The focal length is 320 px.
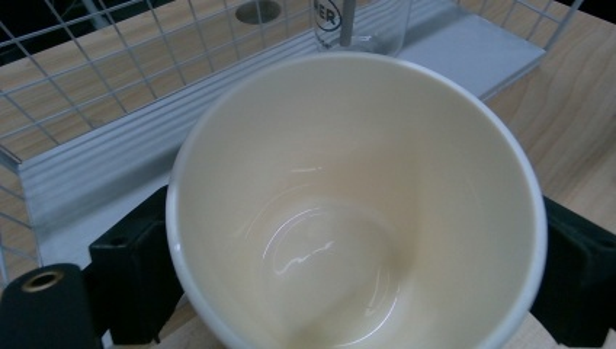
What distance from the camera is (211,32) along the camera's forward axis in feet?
1.029

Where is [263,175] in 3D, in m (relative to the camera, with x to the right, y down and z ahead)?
(-0.015, 0.000, 0.108)

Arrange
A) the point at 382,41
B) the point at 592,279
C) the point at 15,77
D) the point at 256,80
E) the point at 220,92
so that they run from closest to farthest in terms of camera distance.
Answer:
1. the point at 592,279
2. the point at 256,80
3. the point at 382,41
4. the point at 220,92
5. the point at 15,77

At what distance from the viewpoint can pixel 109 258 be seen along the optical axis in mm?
62

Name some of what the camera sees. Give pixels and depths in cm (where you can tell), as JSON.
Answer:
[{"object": "cup", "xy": [349, 211], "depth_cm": 13.8}, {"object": "clear glass", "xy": [362, 22]}]

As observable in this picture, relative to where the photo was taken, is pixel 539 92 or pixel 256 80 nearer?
pixel 256 80

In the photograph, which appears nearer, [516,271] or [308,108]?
[516,271]

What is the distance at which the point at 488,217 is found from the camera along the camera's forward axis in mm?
81

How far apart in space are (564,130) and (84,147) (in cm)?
35.7

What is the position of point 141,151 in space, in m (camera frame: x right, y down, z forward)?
(-0.117, -0.016, 0.220)

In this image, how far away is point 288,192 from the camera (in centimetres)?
12.7

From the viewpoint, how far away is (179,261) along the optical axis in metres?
0.062

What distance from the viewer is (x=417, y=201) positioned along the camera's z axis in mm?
108

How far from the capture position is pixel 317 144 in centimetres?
11.2

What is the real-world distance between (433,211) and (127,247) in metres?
0.085

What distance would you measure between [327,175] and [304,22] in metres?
0.246

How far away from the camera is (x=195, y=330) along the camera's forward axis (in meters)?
0.171

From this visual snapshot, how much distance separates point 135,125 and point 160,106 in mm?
23
